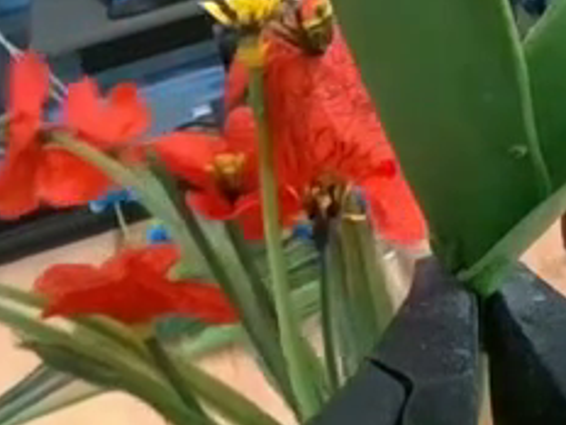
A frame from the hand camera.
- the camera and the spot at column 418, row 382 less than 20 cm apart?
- yep
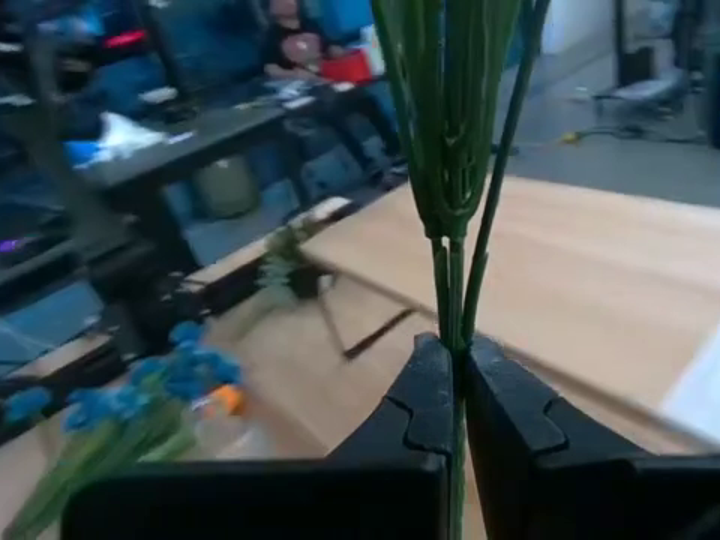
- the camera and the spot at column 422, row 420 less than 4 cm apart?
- nope
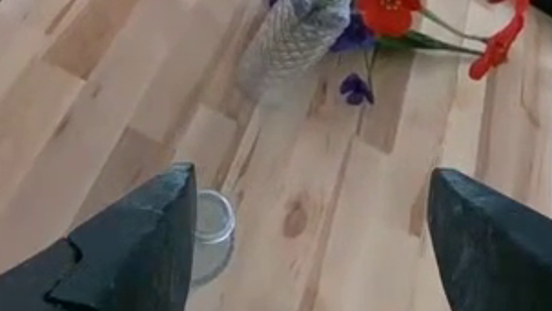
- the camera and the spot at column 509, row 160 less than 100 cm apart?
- yep
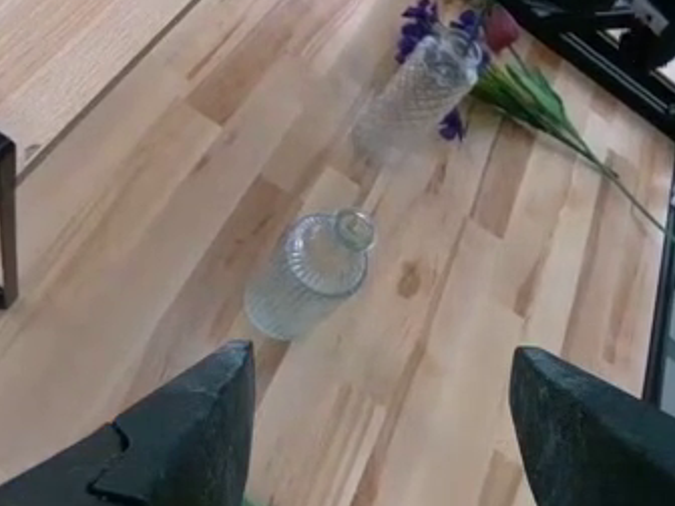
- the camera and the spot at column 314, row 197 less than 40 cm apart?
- nope
